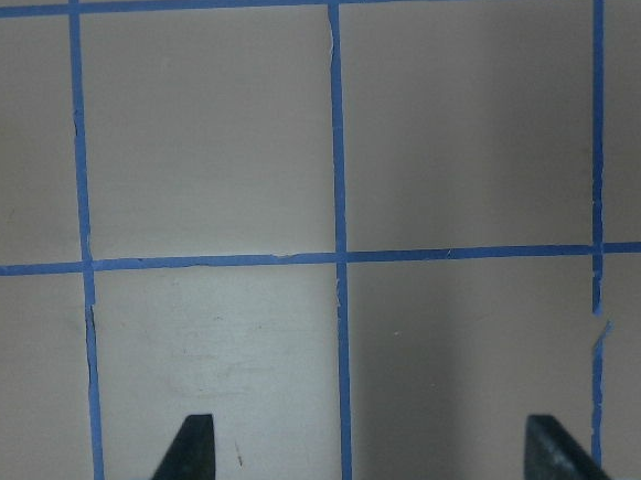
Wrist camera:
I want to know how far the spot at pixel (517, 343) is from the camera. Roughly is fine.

Roughly 48 centimeters

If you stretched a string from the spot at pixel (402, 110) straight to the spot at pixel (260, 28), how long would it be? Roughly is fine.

Roughly 15 centimeters

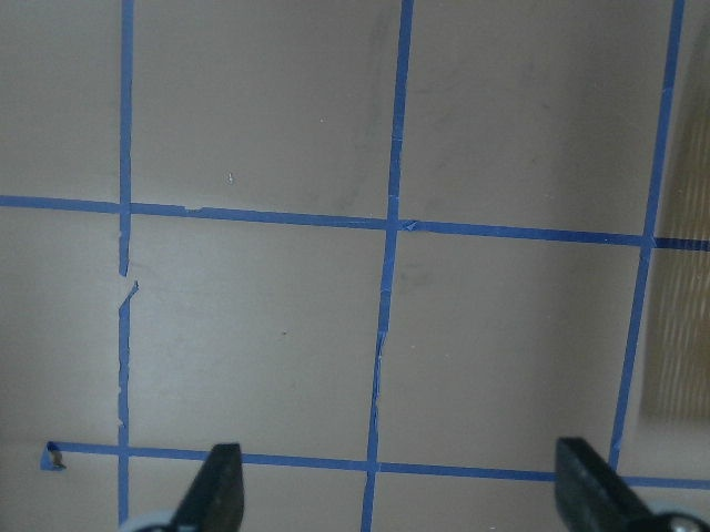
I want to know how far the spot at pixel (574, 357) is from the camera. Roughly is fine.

Roughly 49 centimeters

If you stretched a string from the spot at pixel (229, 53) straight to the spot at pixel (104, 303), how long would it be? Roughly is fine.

Roughly 26 centimeters

